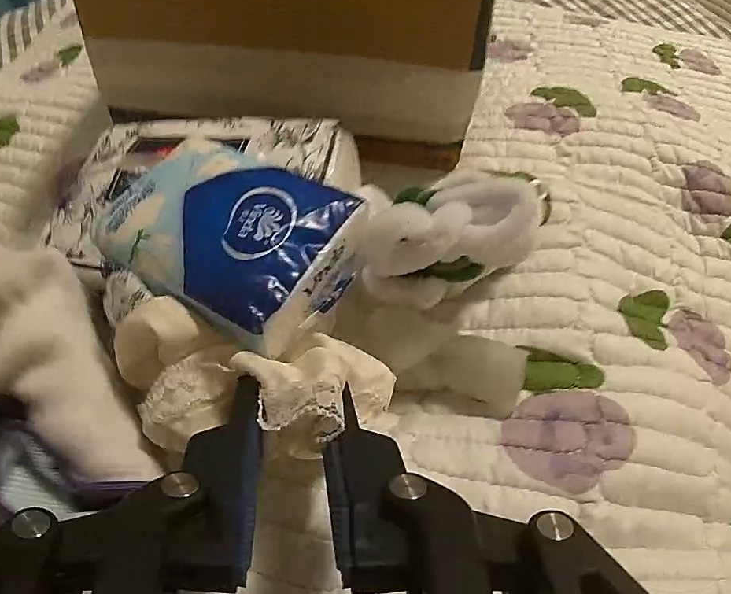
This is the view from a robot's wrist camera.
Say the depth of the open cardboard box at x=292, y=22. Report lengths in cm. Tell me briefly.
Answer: Estimated at 18.8 cm.
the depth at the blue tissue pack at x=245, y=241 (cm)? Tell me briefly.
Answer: Maybe 12.7 cm.
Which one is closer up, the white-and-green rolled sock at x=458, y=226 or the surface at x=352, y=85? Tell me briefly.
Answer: Going with the white-and-green rolled sock at x=458, y=226.
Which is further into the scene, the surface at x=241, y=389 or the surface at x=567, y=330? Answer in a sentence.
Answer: The surface at x=567, y=330 is the more distant one.
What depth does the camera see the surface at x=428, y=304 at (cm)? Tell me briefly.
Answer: Depth: 16.0 cm.
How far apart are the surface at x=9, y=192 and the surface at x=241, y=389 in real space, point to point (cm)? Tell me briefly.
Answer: Straight line: 27.2 cm.
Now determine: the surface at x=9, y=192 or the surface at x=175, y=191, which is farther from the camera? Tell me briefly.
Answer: the surface at x=9, y=192
